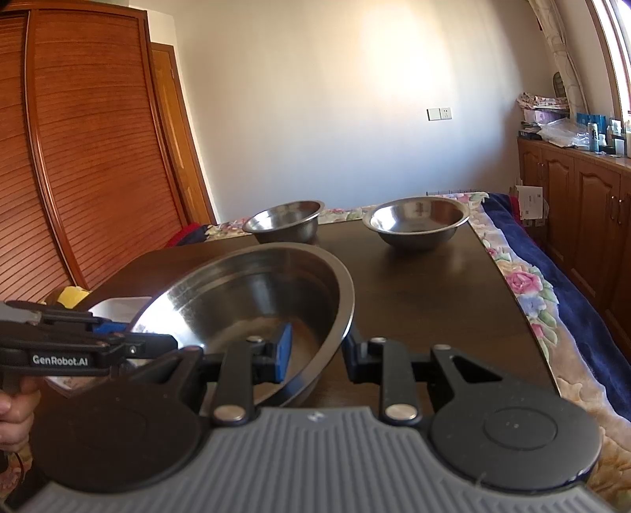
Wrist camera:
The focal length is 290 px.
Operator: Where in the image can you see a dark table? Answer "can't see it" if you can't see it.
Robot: column 434, row 300
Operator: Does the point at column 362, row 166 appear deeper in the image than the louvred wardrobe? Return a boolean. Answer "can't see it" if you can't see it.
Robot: true
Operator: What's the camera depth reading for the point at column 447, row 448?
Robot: 4.3 cm
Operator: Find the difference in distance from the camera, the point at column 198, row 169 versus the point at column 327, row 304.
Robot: 208.0 cm
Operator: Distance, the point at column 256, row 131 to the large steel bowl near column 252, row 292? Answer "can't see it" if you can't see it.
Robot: 215.9 cm
